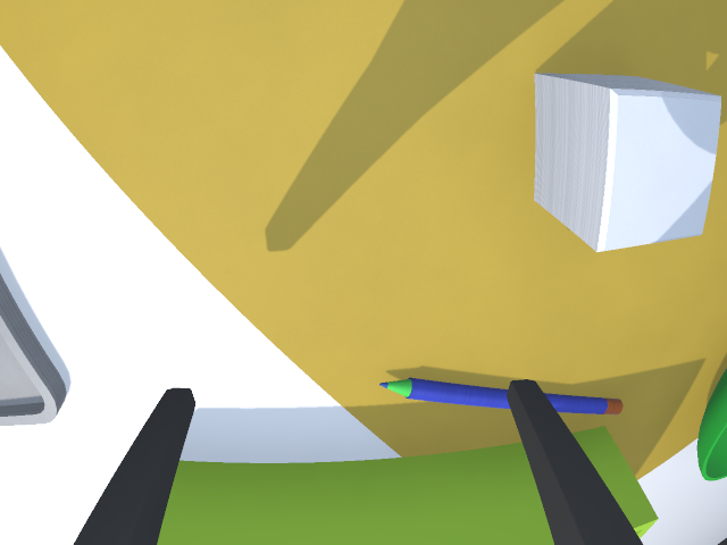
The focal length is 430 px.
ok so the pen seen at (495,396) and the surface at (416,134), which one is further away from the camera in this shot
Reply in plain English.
The more distant is the pen seen at (495,396).

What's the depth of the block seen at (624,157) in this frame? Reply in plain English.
8.6 cm.

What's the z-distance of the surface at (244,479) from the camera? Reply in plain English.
17.6 cm, roughly.

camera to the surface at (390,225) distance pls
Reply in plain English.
13.4 cm.

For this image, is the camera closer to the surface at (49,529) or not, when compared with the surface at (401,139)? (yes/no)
no

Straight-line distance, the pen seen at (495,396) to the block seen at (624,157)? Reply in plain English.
11.2 cm or so.

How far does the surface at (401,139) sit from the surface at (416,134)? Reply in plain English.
I'd say 0.5 cm.

